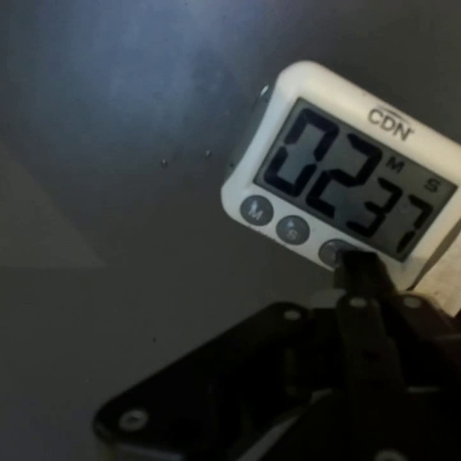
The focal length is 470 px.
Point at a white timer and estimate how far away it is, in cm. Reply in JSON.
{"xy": [349, 178], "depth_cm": 16.3}
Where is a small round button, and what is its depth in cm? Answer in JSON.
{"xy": [292, 228], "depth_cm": 16.9}
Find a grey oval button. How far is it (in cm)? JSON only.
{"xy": [335, 245], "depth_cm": 17.0}
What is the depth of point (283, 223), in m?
0.169
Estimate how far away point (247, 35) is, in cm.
17.6
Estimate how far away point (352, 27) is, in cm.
17.2
